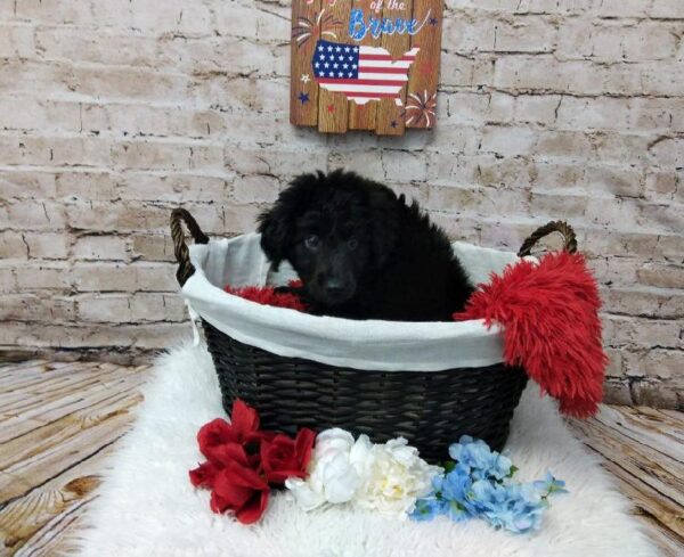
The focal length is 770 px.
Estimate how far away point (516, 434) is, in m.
1.094
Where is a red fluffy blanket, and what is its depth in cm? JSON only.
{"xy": [548, 326], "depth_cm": 89.4}
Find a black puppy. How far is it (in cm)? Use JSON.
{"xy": [364, 250], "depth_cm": 110.4}
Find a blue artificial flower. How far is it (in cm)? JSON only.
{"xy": [486, 490], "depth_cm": 88.7}
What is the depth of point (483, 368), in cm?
92.9
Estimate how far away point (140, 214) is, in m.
1.475
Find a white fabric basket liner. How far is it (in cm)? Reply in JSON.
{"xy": [332, 329], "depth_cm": 86.7}
